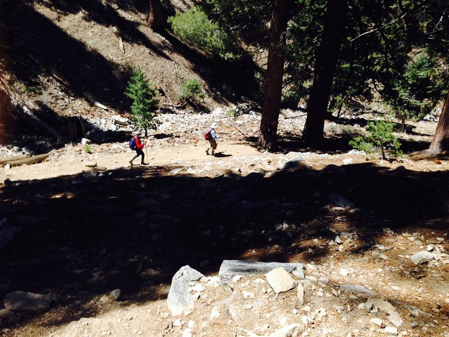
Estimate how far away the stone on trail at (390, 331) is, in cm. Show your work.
Opposite edges: (383, 328), (397, 332)
Real span ≈ 11.9 cm
Apparent span = sqrt((397 - 383)^2 + (332 - 328)^2) = 15 px
Focal length ≈ 320 px
Distance = focal length * real span / apparent span = 320 * 11.9 / 15 = 253.9 cm
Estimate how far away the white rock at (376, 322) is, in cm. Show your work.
Opposite edges: (370, 319), (382, 324)
Real span ≈ 11.3 cm
Apparent span = sqrt((382 - 370)^2 + (324 - 319)^2) = 13 px
Distance = focal length * real span / apparent span = 320 * 11.3 / 13 = 278.2 cm
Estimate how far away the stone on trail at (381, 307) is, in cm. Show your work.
Opposite edges: (364, 304), (395, 309)
Real span ≈ 28.4 cm
Apparent span = sqrt((395 - 364)^2 + (309 - 304)^2) = 31 px
Distance = focal length * real span / apparent span = 320 * 28.4 / 31 = 293.2 cm
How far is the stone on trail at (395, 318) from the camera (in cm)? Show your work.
Opposite edges: (391, 313), (398, 327)
Real span ≈ 13.2 cm
Apparent span = sqrt((398 - 391)^2 + (327 - 313)^2) = 16 px
Distance = focal length * real span / apparent span = 320 * 13.2 / 16 = 264.0 cm
